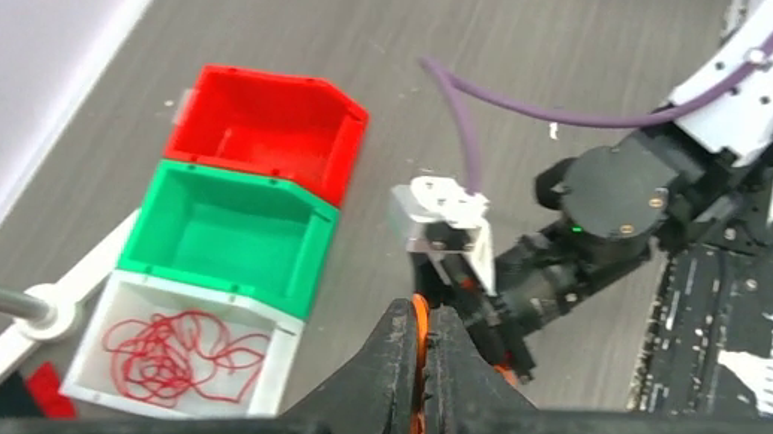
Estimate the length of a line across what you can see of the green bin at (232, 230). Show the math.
Physical size ~ 18.5 cm
Opposite edges: (143, 208), (324, 257)
Size in the image = sqrt((324 - 143)**2 + (257 - 208)**2) = 188 px
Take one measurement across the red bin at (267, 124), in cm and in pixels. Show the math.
Physical size ~ 18.7 cm
Opposite edges: (186, 102), (357, 151)
Size in the image = sqrt((357 - 186)**2 + (151 - 102)**2) = 178 px
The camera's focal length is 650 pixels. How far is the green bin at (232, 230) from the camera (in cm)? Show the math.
Distance from the camera = focal length * physical size / size in the image = 650 * 18.5 / 188 = 64.0 cm
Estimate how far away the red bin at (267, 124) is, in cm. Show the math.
Distance from the camera = focal length * physical size / size in the image = 650 * 18.7 / 178 = 68.3 cm
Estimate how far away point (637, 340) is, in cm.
62.7
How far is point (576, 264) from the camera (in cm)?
41.5
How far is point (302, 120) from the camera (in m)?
0.736
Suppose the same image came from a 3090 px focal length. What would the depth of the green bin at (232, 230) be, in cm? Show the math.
Distance from the camera = focal length * physical size / size in the image = 3090 * 18.5 / 188 = 304.1 cm
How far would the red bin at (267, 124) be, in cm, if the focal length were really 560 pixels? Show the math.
Distance from the camera = focal length * physical size / size in the image = 560 * 18.7 / 178 = 58.8 cm
